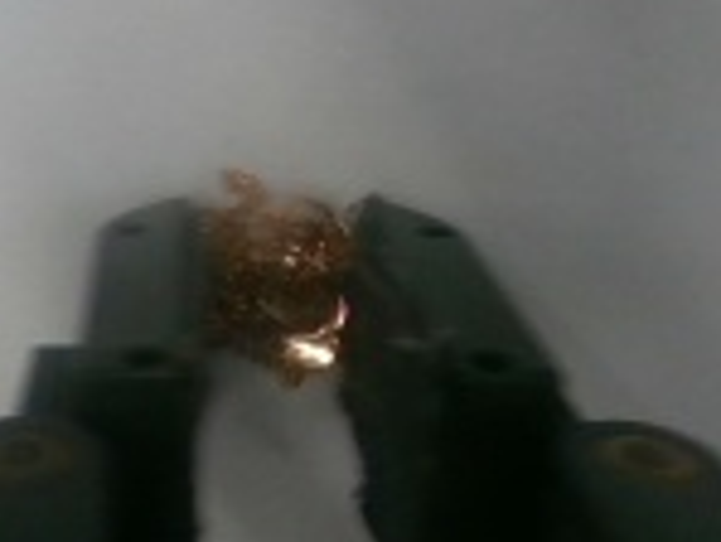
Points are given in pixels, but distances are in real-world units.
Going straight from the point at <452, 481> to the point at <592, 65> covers 6 cm.
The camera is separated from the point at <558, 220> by 12 cm.
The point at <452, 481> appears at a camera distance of 7 cm.
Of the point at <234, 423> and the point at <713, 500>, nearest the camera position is the point at <713, 500>.
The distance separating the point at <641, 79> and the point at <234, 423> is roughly 6 cm.
